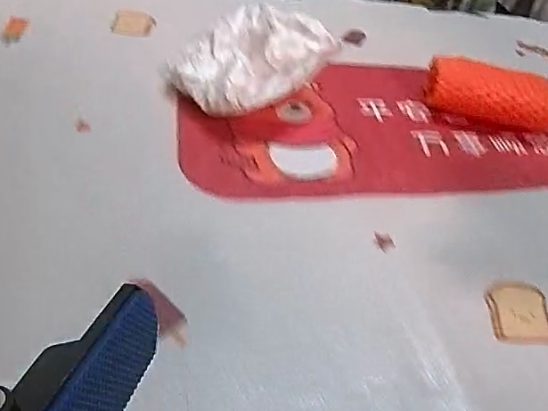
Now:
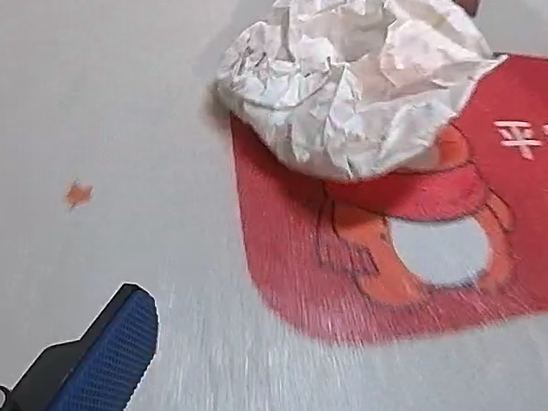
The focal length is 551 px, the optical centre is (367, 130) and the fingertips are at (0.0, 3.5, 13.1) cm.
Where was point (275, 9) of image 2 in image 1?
[206, 32]
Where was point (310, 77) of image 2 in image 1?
[223, 64]
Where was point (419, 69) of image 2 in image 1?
[290, 57]
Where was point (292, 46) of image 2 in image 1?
[216, 52]
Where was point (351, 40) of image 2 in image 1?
[252, 48]
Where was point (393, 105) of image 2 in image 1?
[270, 76]
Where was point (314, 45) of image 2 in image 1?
[227, 48]
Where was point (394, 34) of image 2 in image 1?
[274, 38]
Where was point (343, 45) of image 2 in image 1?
[248, 51]
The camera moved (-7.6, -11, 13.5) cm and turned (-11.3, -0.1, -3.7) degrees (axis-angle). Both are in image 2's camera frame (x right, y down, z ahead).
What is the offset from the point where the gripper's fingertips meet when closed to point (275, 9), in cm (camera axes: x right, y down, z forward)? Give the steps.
In image 1: (206, 32)
Lens distortion: small
Corrected for the turn = (206, 32) rotated by (11.3, 0.1, 3.7) degrees = (208, -97)
Disparity in y = -97 - 9 = -106 px
Pixels from centre = -97 - 130 = -227 px
Depth = (focal length * move down - pixels from centre * move ahead) / disparity = (551 * (-11) - (-227) * 13.5) / (-106) = (-6061 - (-3064.5)) / (-106) = -2996.5 / (-106) = 28.3 cm
Right of the camera ≈ -4.8 cm
Down from the camera ≈ -6.4 cm
From the fingertips = (right, down, depth) - fingertips = (-4.8, -6.4, 28.3) - (0.0, 3.5, 13.1) = (-4.8, -9.9, 15.2) cm
Between the fingers? no
